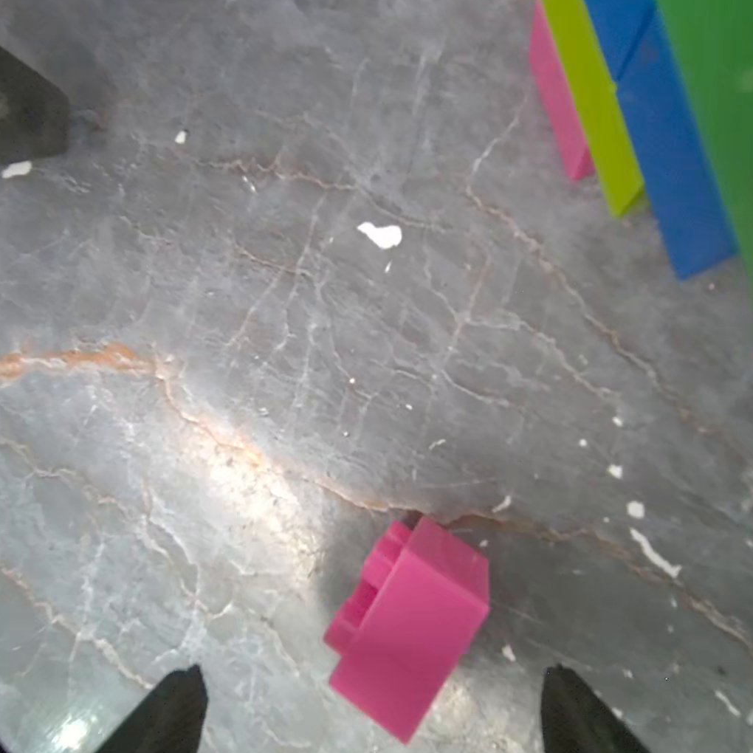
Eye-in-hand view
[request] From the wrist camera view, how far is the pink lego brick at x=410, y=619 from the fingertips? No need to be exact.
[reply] 14 mm
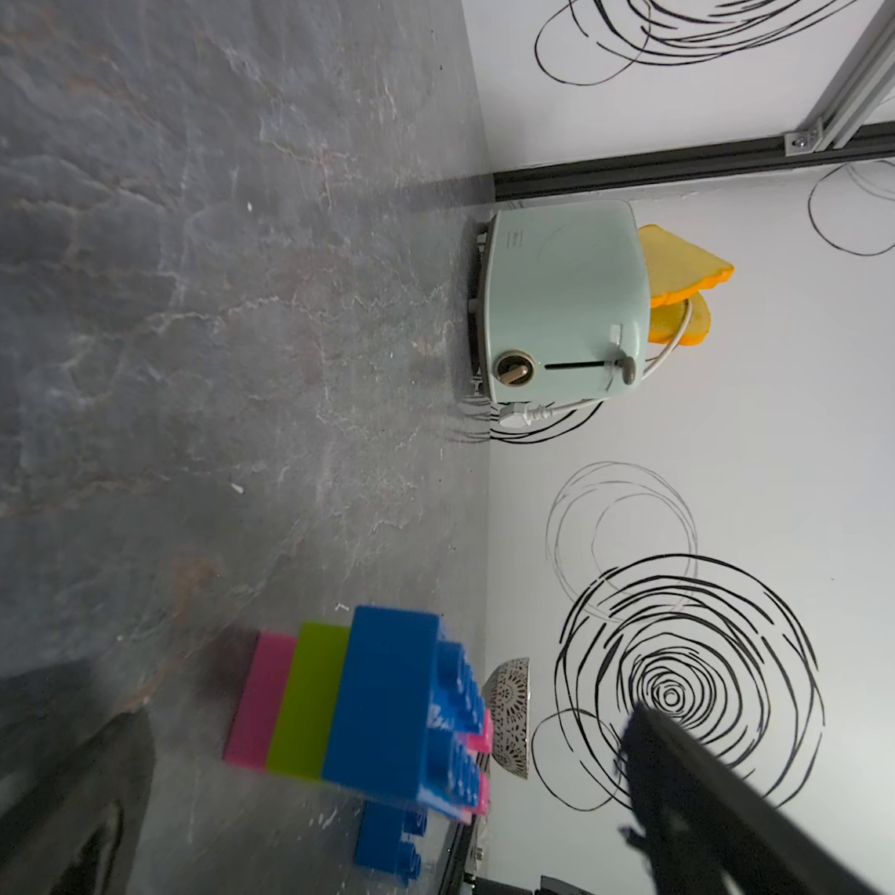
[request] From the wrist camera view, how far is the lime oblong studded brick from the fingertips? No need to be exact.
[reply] 35 mm
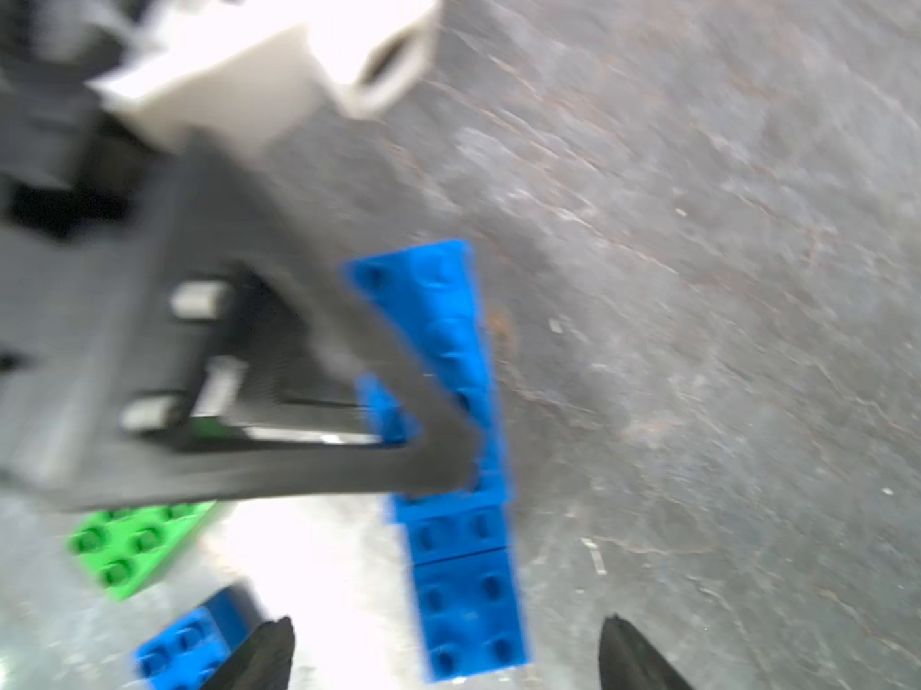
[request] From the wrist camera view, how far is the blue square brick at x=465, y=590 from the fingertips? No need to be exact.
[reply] 25 mm
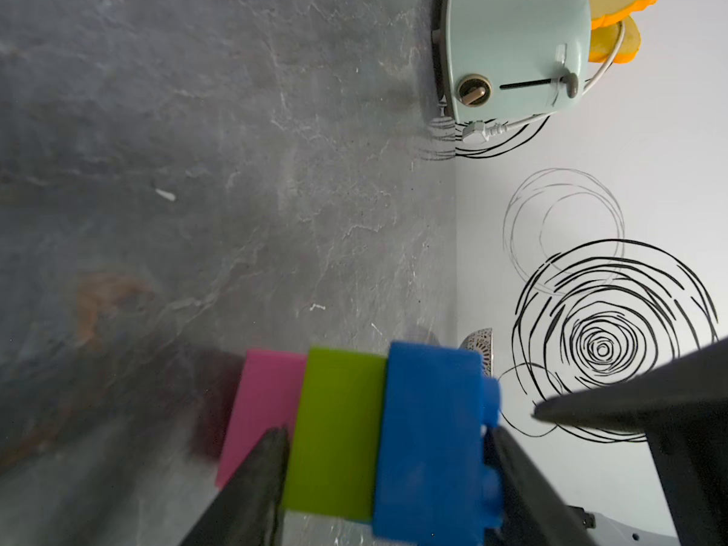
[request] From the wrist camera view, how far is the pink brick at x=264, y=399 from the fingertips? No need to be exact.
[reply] 33 mm
